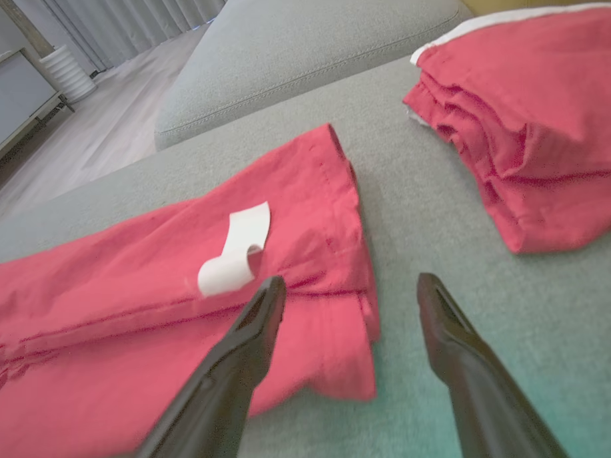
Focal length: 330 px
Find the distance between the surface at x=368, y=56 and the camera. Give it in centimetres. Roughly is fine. 47 centimetres.
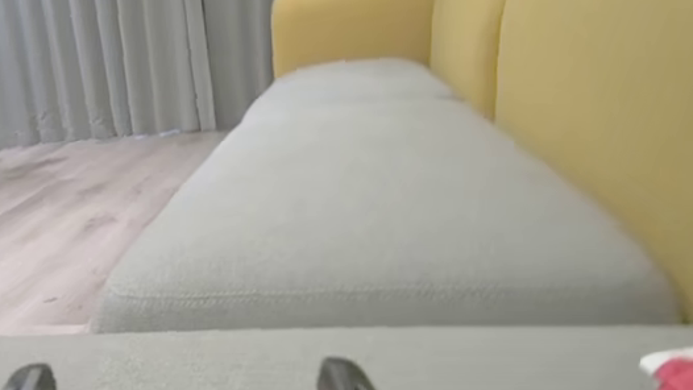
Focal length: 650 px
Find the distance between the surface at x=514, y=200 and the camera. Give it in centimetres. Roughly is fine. 79 centimetres.
